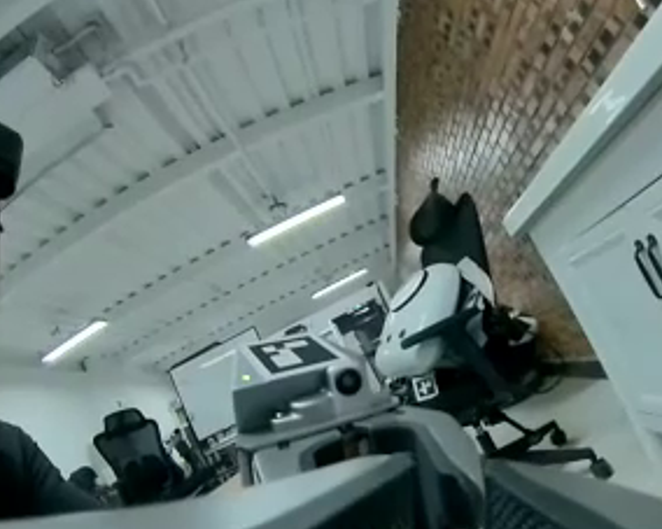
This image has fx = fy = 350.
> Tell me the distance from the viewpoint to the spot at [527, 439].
It's roughly 893mm from the lens.
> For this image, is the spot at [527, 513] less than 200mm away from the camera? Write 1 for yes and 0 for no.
1
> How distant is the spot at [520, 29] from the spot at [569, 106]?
It comes to 334mm.
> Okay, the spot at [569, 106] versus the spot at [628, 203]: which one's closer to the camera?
The spot at [628, 203] sits closer.
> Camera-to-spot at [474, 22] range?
1169mm or so.
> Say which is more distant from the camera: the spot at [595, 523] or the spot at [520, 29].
The more distant is the spot at [520, 29].
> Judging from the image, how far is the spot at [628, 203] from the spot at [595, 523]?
Straight line: 554mm.
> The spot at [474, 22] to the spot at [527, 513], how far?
The distance is about 1587mm.
